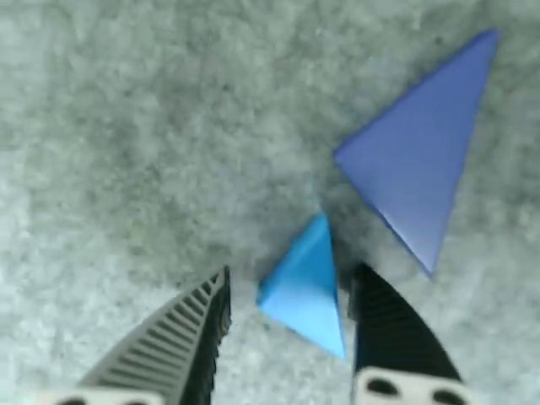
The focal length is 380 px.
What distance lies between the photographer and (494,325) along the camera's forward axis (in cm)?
13.0

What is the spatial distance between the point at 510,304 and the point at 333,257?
6.4 centimetres

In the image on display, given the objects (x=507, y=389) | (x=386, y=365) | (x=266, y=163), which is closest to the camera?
(x=386, y=365)

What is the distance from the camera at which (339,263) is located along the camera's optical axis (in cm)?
11.7

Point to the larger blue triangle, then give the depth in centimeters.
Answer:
(422, 161), 10.2 centimeters

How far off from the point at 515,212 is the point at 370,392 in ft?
0.254

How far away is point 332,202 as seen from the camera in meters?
0.109

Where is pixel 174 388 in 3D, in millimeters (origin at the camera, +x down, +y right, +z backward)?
(37, -17, -74)

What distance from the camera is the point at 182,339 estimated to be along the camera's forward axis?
0.285 ft

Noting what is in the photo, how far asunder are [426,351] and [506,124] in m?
0.064

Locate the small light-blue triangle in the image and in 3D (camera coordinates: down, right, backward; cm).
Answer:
(305, 291), at (2.6, 1.3, -10.9)

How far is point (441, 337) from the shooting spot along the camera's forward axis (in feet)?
0.428

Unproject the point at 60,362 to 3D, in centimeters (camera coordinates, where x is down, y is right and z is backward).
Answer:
(5.2, -6.4, -12.3)

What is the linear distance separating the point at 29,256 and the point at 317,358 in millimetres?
95

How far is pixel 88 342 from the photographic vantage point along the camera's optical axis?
0.121 metres

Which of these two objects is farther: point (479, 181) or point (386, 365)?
point (479, 181)

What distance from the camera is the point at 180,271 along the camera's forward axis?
4.50 inches

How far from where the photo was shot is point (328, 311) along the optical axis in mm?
111

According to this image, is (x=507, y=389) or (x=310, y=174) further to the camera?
(x=507, y=389)
